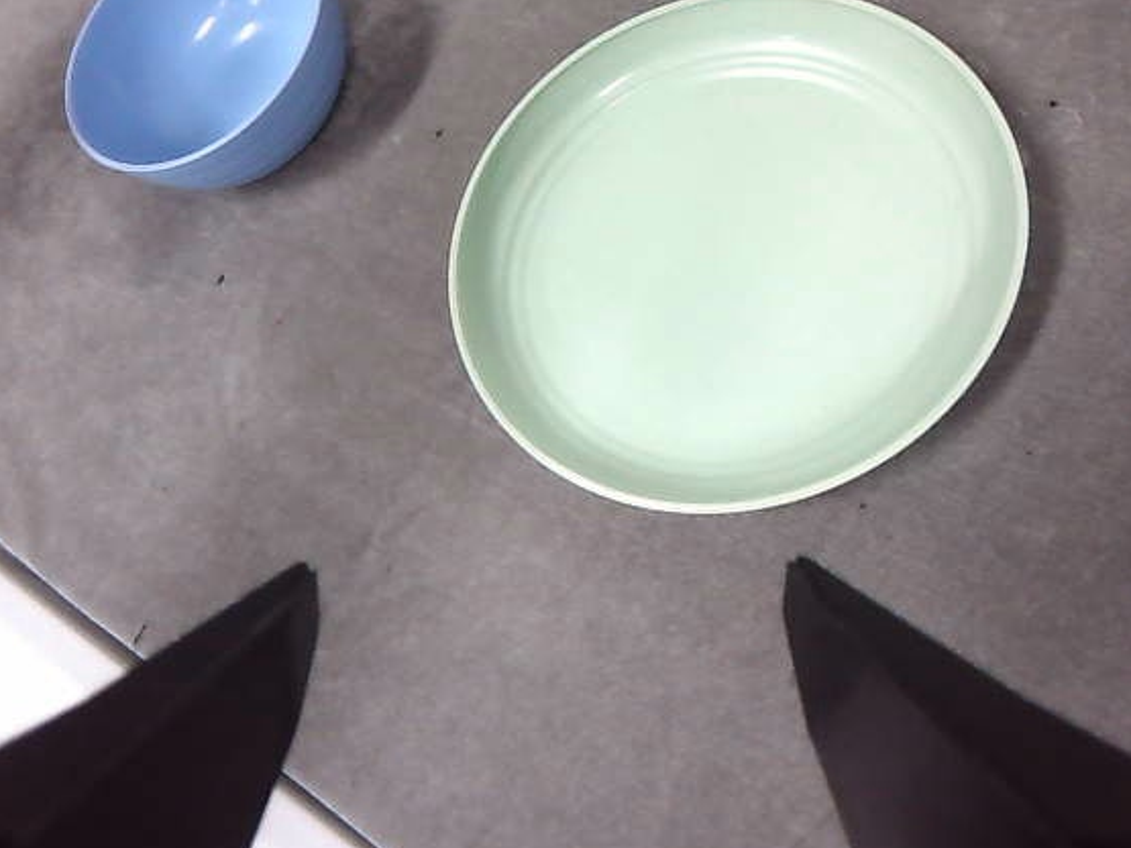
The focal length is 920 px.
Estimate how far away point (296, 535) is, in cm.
37.2
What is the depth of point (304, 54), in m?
0.387
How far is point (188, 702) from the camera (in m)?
0.087
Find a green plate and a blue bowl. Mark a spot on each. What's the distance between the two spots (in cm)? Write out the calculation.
Green plate: pixel (738, 249), depth ≈ 34.4 cm
Blue bowl: pixel (204, 49), depth ≈ 46.1 cm
Difference across the image ≈ 26.9 cm
Depth difference = 46.1 − 34.4 = 11.7 cm
Straight-line distance = √(difference across the image² + depth difference²) = √(26.9² + 11.7²) = 29.3 cm
